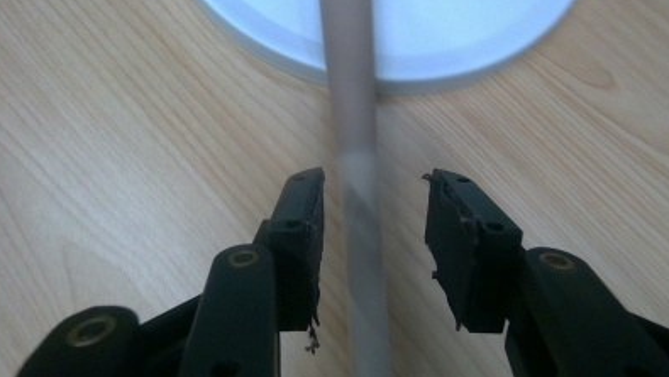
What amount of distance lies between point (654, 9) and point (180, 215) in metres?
0.244

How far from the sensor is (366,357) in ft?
0.366

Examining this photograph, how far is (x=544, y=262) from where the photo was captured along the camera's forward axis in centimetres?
6.8

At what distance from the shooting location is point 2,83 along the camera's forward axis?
151 millimetres

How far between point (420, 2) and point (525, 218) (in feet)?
0.344

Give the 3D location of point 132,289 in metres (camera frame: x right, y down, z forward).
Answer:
(-0.075, 0.038, 0.137)

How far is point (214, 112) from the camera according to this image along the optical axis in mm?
154

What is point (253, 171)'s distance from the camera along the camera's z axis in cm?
15.0

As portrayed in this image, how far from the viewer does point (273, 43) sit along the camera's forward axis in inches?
5.90

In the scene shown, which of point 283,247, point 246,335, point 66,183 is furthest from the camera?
point 66,183

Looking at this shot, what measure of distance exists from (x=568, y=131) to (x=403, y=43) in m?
0.084

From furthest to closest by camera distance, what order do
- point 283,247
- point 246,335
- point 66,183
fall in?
point 66,183
point 283,247
point 246,335

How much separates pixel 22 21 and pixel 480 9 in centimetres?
19.9

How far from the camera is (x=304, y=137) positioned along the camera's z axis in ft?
0.505

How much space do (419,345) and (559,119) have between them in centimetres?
11.7

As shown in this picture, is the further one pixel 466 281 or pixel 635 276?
pixel 635 276

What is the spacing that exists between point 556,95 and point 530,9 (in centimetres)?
4.1

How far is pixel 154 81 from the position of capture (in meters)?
0.155

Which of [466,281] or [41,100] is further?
[41,100]

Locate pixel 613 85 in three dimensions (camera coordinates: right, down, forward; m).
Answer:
(0.131, -0.049, 0.169)

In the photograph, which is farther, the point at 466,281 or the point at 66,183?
the point at 66,183

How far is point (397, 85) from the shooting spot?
0.155 meters

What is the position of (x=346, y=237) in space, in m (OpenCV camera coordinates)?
(0.004, 0.017, 0.126)
